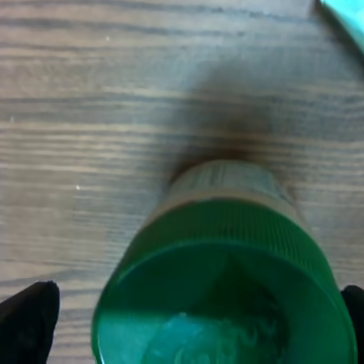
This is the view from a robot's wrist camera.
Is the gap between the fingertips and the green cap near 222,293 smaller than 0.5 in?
no
